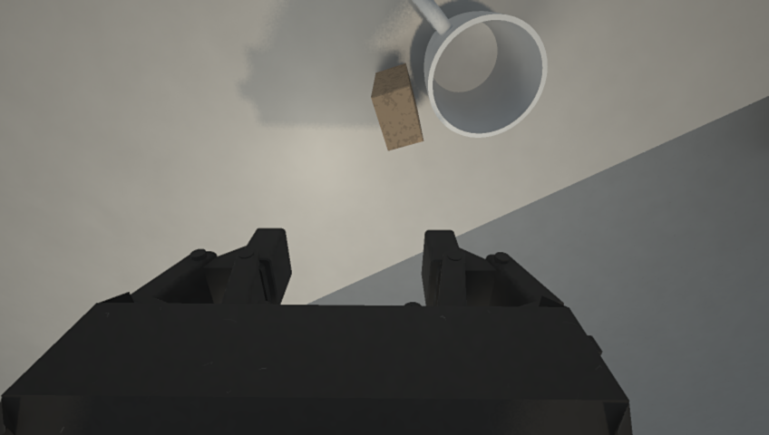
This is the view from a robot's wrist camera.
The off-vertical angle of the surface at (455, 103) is 5°.
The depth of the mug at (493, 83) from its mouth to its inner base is 98 mm.
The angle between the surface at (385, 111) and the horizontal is 0°.
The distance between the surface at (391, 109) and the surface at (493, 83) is 115 mm.
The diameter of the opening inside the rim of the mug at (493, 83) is 74 mm.
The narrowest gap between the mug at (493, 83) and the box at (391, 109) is 11 mm.
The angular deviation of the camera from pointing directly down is 34°.
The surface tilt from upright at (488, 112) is 2°.
